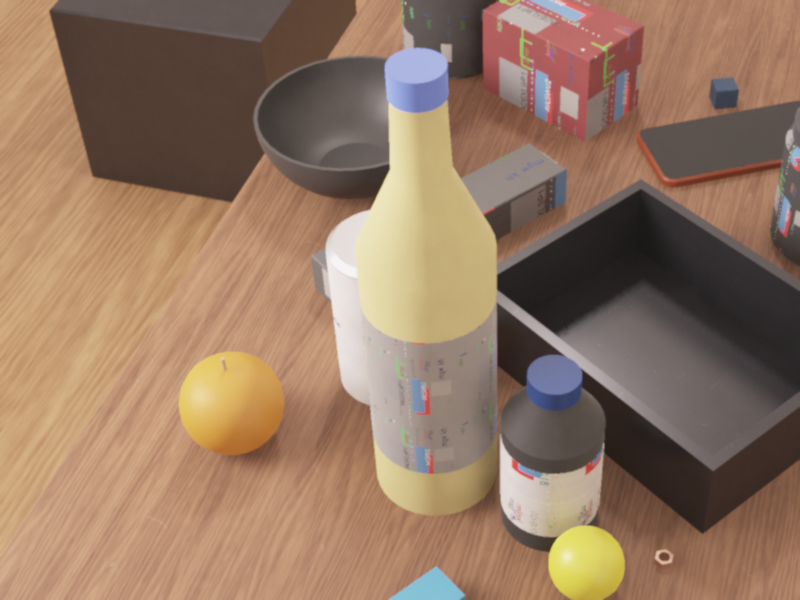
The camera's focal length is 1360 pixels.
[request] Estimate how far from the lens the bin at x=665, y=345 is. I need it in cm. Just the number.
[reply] 92.2
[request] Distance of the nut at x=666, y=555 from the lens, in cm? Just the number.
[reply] 79.9
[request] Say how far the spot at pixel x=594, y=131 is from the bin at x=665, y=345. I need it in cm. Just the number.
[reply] 24.3
